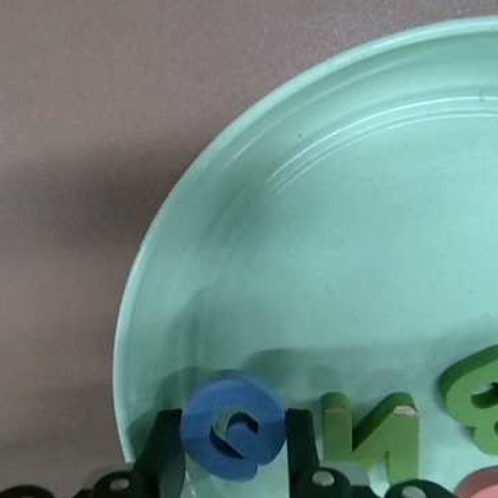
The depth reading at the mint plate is 14.8 cm.
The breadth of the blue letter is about 3.0 cm.
